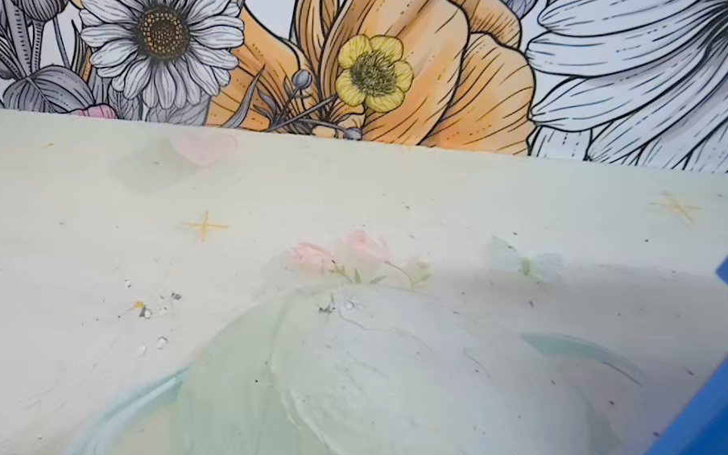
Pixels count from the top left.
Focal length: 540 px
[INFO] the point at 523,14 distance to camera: 0.440 m
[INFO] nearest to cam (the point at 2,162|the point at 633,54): The point at 2,162
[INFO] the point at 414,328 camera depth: 0.303 m
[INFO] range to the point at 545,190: 0.438 m
